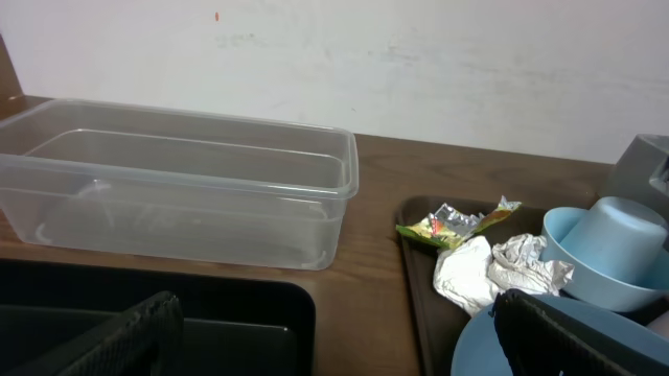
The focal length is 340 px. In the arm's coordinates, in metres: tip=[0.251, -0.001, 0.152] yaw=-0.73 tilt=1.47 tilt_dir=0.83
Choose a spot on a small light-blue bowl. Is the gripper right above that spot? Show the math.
Small light-blue bowl: at (621, 297)
Going straight down, the gripper lands: below the image
Error right in the image ~ 0.272 m
Error up in the image ~ 0.141 m
Image right, in the arm's axes = (cos(yaw), sin(yaw)) = (cos(-0.73), sin(-0.73)) = (0.745, -0.667)
Image up, in the arm's axes = (-sin(yaw), cos(yaw)) = (0.667, 0.745)
Move = error right * image right + error up * image up = 0.272 * (0.745, -0.667) + 0.141 * (0.667, 0.745) = (0.297, -0.076) m
Target = tip + move = (0.251, -0.001) + (0.297, -0.076) = (0.548, -0.077) m
Distance to move = sqrt(0.297**2 + (-0.076)**2) = 0.307 m
Lined up (within 0.02 m)? 0.307 >= 0.02, so no
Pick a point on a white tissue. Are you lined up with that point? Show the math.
White tissue: at (479, 271)
Going straight down, the gripper lands: below the image
Error right in the image ~ 0.152 m
Error up in the image ~ 0.164 m
Image right, in the arm's axes = (cos(yaw), sin(yaw)) = (cos(-0.73), sin(-0.73)) = (0.745, -0.667)
Image up, in the arm's axes = (-sin(yaw), cos(yaw)) = (0.667, 0.745)
Move = error right * image right + error up * image up = 0.152 * (0.745, -0.667) + 0.164 * (0.667, 0.745) = (0.223, 0.021) m
Target = tip + move = (0.251, -0.001) + (0.223, 0.021) = (0.474, 0.020) m
Distance to move = sqrt(0.223**2 + 0.021**2) = 0.224 m
Lined up (within 0.02 m)? 0.224 >= 0.02, so no
